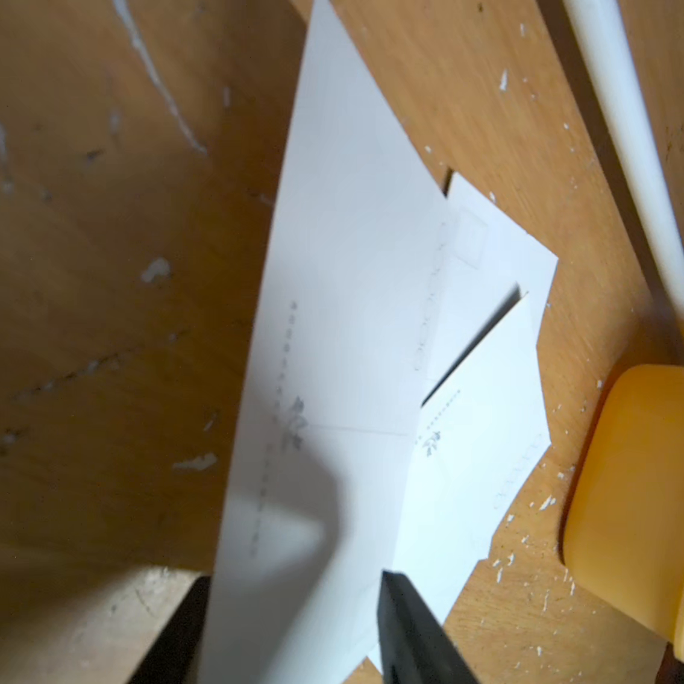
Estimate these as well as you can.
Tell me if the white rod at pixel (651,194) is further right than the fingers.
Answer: yep
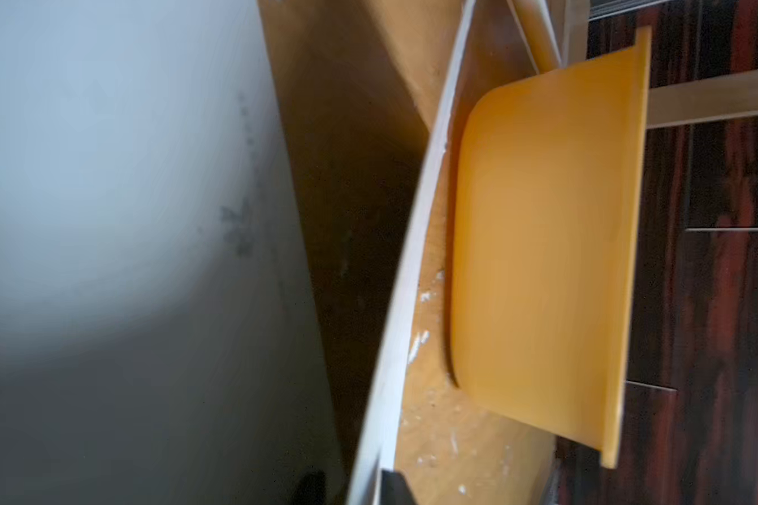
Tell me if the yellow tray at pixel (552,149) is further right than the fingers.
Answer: yep
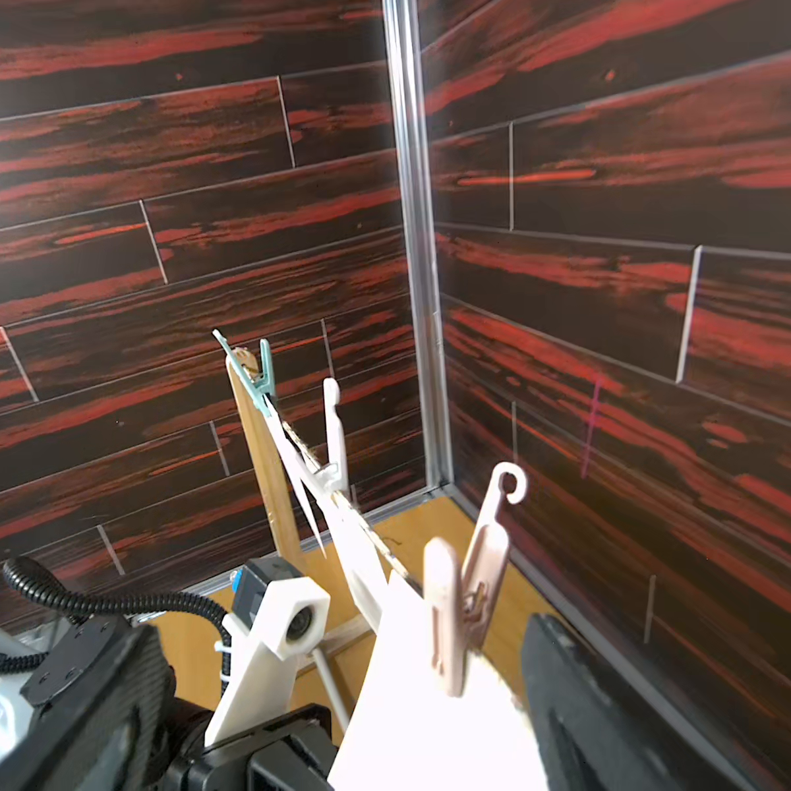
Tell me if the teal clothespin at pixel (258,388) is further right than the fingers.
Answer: nope
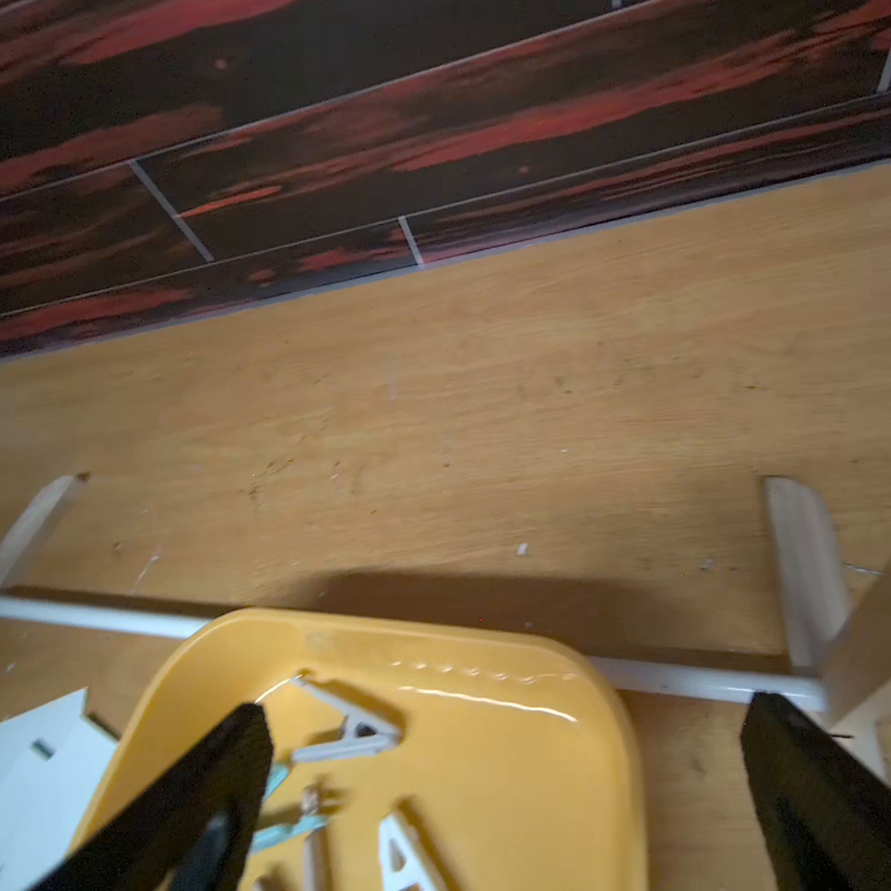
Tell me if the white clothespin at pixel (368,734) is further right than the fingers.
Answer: nope
